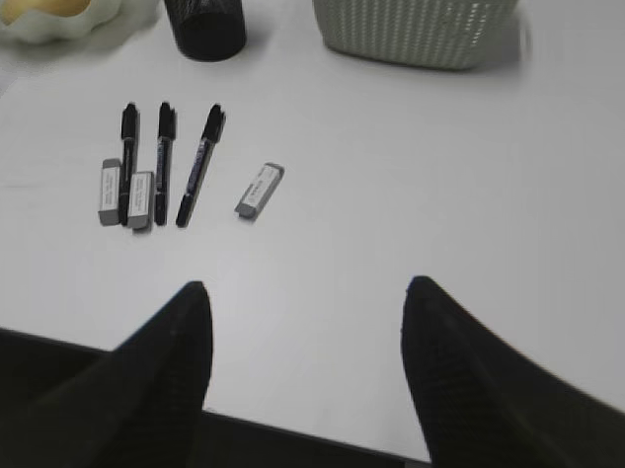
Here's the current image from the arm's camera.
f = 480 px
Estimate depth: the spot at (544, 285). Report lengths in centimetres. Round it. roughly 36 cm
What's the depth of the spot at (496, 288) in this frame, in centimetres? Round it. roughly 36 cm
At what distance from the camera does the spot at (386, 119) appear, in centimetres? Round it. roughly 45 cm
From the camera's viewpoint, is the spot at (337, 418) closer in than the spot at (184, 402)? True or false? false
